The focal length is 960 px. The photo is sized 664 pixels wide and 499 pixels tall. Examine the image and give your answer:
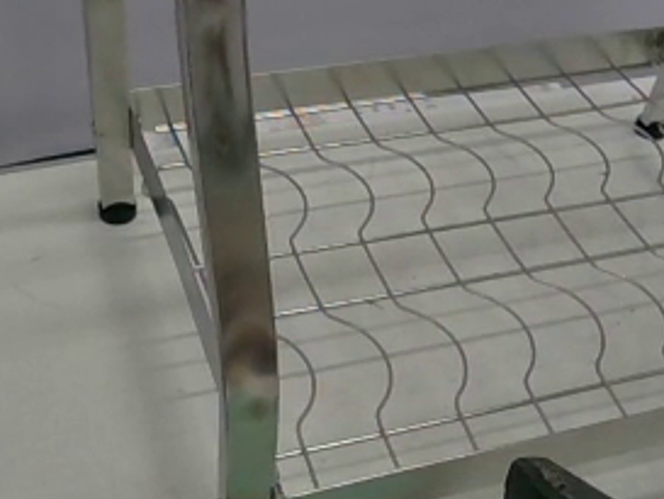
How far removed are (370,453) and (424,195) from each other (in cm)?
21.0

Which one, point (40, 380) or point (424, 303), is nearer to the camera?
point (40, 380)

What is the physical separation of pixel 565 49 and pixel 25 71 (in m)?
0.348

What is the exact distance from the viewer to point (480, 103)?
0.710 metres

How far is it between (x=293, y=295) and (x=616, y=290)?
0.635 ft

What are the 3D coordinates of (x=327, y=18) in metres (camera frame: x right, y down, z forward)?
(-0.004, -0.152, 0.661)

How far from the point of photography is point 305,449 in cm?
47.0

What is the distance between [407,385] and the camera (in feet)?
1.670

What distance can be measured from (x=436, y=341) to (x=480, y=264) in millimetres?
73

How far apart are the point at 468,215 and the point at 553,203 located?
0.060m

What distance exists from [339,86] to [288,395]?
0.690 feet

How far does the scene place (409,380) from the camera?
0.511 meters

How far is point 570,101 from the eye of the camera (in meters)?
0.723

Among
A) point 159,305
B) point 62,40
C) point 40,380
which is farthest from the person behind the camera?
point 62,40

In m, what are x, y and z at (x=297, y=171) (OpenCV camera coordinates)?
(-0.023, -0.049, 0.634)

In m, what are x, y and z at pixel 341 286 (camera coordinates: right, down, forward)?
(0.005, 0.022, 0.559)

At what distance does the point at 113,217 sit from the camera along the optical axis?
0.578 metres

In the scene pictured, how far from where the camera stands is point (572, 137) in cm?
69.1

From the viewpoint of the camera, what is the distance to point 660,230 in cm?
62.6

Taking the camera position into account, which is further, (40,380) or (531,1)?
(531,1)

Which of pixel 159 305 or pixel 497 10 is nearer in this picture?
pixel 159 305

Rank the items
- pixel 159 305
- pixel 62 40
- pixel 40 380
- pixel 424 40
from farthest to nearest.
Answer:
1. pixel 424 40
2. pixel 62 40
3. pixel 159 305
4. pixel 40 380

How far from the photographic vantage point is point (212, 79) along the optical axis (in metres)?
0.290
